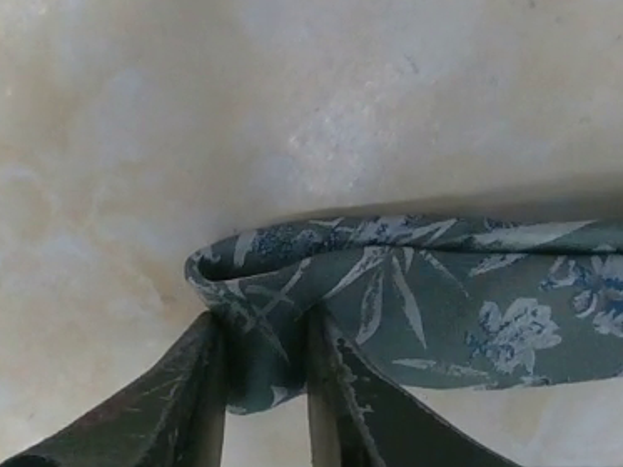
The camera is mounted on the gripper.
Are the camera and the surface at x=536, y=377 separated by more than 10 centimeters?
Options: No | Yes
Yes
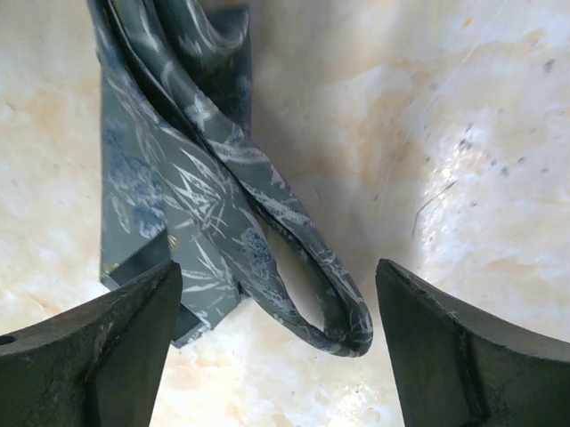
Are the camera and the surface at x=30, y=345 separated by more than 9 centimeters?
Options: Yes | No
No
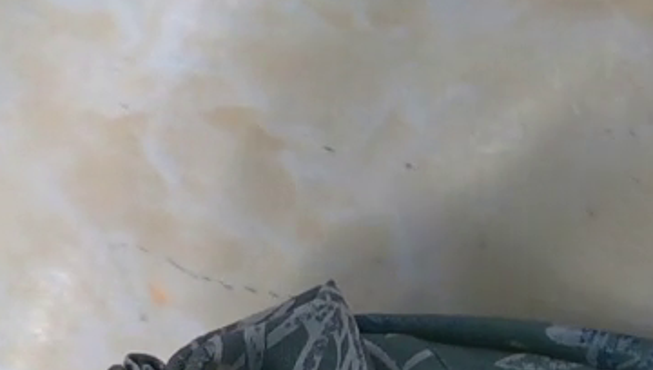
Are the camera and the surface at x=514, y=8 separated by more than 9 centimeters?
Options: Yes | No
Yes
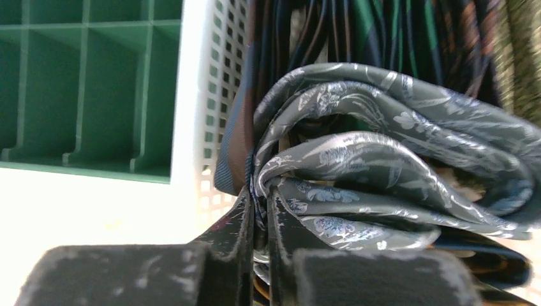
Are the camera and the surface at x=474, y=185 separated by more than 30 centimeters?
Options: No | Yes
No
